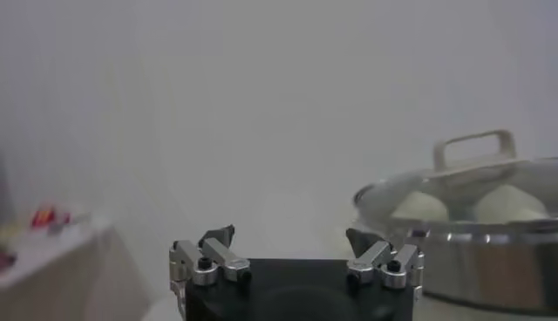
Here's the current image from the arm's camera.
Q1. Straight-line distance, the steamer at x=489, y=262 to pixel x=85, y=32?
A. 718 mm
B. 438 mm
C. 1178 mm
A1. A

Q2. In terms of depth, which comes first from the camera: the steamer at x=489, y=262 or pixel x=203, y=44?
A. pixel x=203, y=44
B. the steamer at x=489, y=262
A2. B

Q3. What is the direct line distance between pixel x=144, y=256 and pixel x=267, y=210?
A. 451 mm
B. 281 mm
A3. B

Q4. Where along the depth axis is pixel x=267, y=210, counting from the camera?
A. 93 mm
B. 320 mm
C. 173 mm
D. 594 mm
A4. D

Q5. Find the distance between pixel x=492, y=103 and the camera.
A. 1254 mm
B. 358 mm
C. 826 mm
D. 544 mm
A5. D

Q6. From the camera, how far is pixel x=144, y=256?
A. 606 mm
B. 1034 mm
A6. A

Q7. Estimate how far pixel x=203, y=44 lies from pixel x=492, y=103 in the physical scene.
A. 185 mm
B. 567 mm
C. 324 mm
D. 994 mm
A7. B

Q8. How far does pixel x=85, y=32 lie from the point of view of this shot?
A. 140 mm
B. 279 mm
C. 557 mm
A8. C

